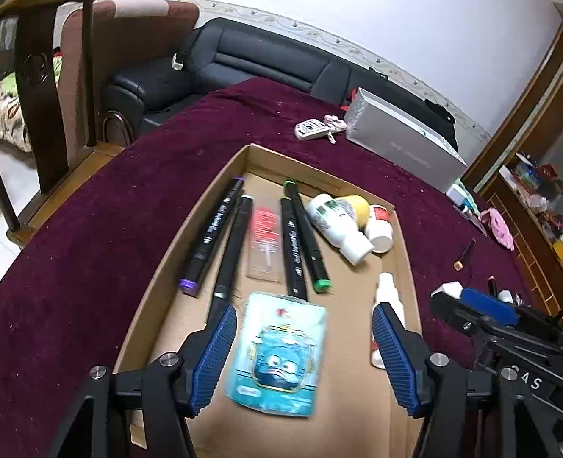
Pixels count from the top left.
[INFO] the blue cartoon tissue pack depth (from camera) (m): 0.15
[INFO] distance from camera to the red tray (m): not found
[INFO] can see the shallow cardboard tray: yes
